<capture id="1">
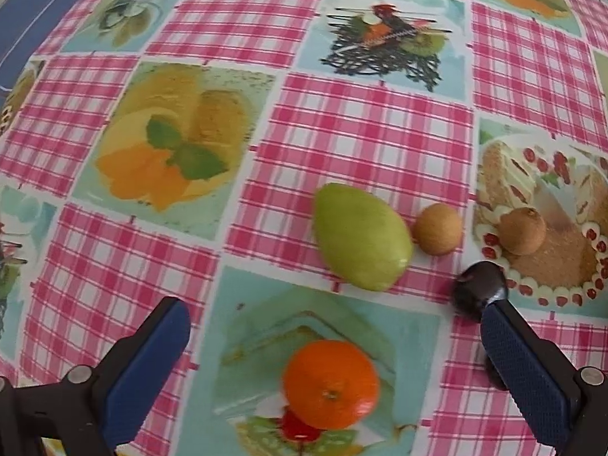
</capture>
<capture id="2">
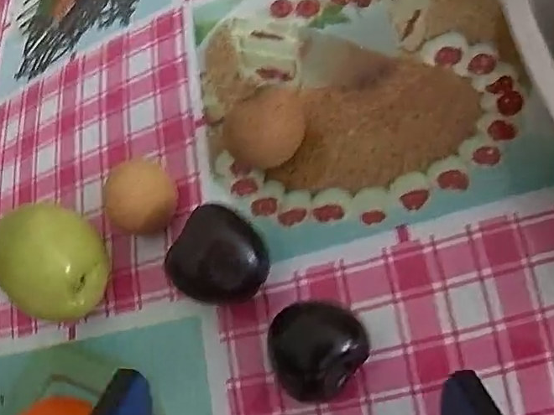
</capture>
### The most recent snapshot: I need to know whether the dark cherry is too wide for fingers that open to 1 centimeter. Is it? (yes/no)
yes

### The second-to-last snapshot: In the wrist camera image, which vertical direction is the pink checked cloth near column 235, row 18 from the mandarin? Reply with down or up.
up

